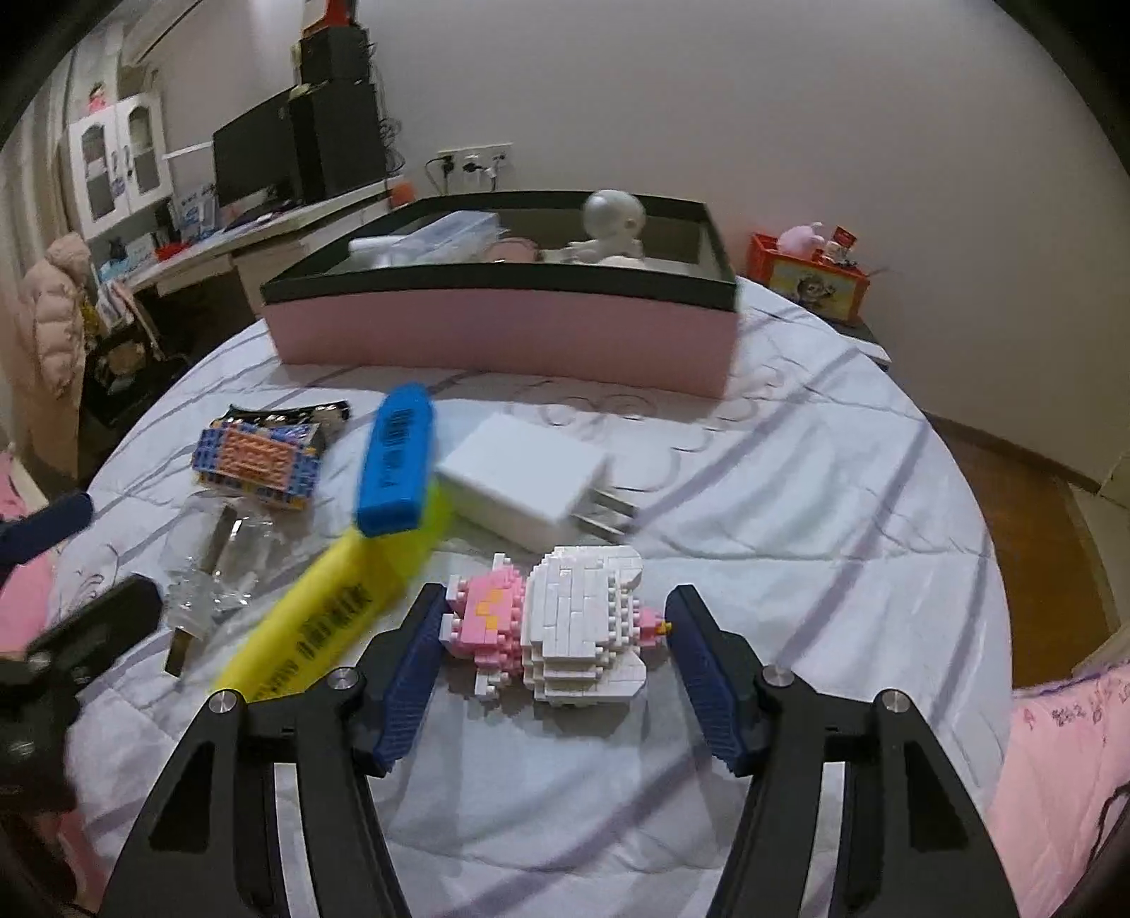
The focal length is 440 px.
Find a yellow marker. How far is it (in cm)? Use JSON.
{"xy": [332, 608], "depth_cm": 11.0}
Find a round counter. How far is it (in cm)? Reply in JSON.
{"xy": [813, 509], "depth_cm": 14.4}
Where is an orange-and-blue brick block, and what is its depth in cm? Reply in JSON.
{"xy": [258, 460], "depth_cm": 12.1}
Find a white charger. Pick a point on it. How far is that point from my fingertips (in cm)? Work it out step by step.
Where the fingertips would meet: at (560, 604), depth ≈ 12.9 cm
White charger: at (523, 481), depth ≈ 13.7 cm
Ahead = object depth − fingertip depth = 13.7 − 12.9 = 0.8 cm
Right of the fingertips ≈ -1.1 cm
Down from the fingertips ≈ -3.7 cm
Straight-line distance = √(ahead² + right² + down²) = √(0.8² + (-1.1)² + (-3.7)²) = 3.9 cm
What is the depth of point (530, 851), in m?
0.076
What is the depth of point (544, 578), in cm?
10.5
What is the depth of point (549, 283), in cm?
17.6
